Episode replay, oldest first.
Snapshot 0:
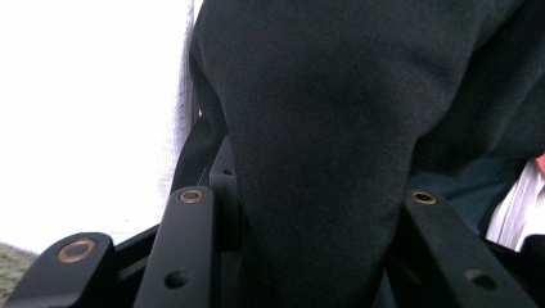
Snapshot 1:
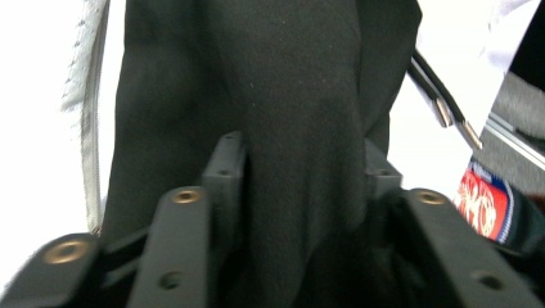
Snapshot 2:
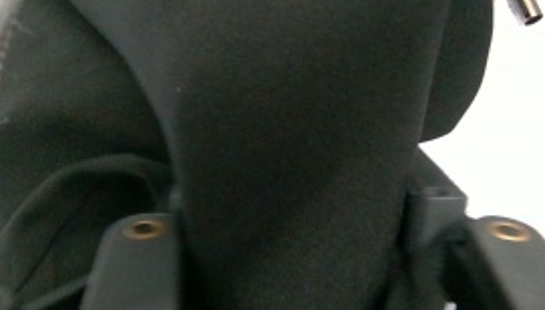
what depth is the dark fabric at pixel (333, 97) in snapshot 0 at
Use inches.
2.5 inches
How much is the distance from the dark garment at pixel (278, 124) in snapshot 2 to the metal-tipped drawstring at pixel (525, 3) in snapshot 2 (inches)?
5.0 inches
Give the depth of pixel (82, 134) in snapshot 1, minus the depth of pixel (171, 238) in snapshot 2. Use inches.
2.3 inches
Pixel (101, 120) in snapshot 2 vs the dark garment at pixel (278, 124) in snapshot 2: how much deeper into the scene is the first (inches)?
1.6 inches
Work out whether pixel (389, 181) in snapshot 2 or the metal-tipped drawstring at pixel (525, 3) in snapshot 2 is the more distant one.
the metal-tipped drawstring at pixel (525, 3) in snapshot 2
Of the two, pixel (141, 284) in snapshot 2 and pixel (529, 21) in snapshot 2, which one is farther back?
pixel (529, 21) in snapshot 2
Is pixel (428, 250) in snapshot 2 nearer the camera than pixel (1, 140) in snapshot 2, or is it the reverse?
pixel (428, 250) in snapshot 2
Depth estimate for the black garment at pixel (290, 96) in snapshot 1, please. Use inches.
3.2 inches
